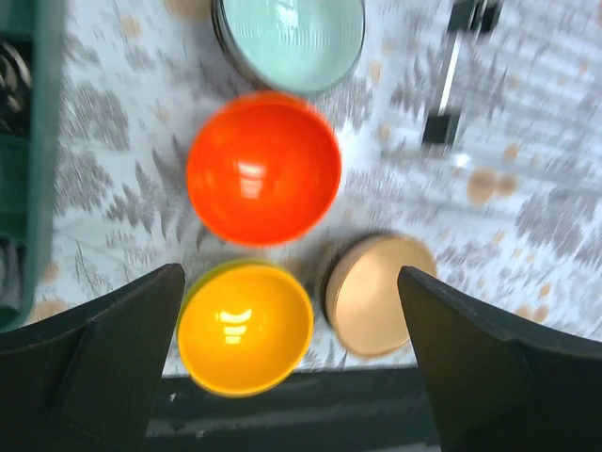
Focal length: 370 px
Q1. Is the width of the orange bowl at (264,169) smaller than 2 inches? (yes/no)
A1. no

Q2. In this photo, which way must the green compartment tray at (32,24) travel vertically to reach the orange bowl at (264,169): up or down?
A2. down

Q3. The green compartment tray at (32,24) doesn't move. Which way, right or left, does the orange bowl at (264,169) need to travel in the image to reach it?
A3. left

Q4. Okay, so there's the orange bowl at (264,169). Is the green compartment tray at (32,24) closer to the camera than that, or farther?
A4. closer

